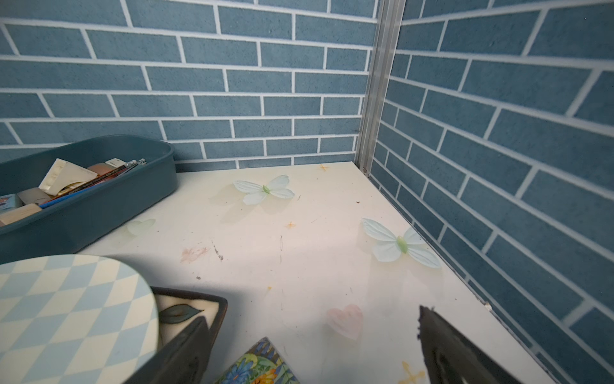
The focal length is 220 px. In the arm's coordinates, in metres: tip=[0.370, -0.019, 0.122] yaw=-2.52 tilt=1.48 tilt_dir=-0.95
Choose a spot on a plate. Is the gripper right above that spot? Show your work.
Plate: pixel (80, 311)
Where the gripper would land: below the image
Gap right in the image ≈ -0.187 m
Gap up in the image ≈ 0.049 m
Image right, in the arm's axes = (cos(yaw), sin(yaw)) = (cos(-2.52), sin(-2.52)) = (-0.813, -0.582)
Image up, in the arm's axes = (-sin(yaw), cos(yaw)) = (0.582, -0.813)
Move = gap right × image right + gap up × image up = -0.187 × (-0.813, -0.582) + 0.049 × (0.582, -0.813) = (0.181, 0.069) m
New position = tip + move = (0.370, -0.019) + (0.181, 0.069) = (0.551, 0.050) m
Length of the move = √(0.181² + 0.069²) = 0.194 m
Lined up (within 0.02 m)? 0.194 ≥ 0.02, so no
